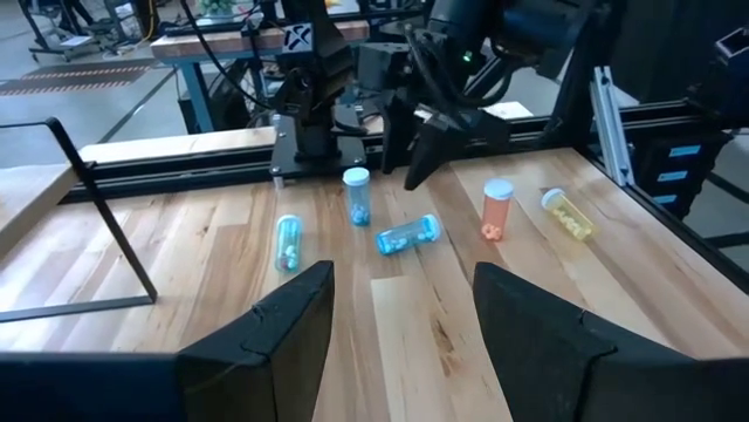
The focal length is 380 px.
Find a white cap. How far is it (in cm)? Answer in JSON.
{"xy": [497, 186], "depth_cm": 36.0}
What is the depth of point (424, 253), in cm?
38.0
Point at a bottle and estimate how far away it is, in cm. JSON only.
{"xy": [555, 203], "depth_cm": 41.2}
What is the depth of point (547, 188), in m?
0.462
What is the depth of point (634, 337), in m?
0.065
